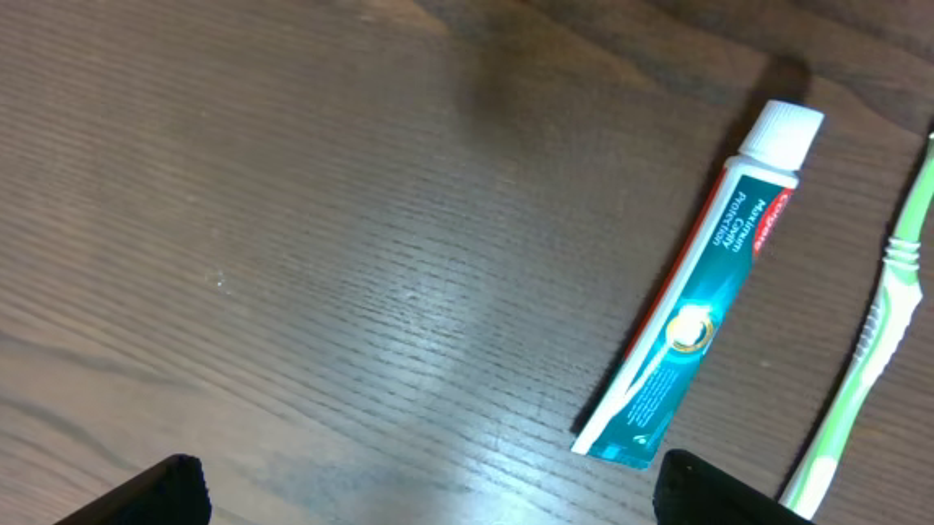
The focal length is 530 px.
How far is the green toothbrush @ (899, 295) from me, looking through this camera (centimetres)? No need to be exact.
17 centimetres
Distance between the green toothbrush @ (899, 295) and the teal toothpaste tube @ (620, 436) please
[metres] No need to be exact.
0.10 metres
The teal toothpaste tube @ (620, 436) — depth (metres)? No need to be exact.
0.21 metres
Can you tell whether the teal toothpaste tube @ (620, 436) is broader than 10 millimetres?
Yes
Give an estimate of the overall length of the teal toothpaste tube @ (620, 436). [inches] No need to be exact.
6 inches
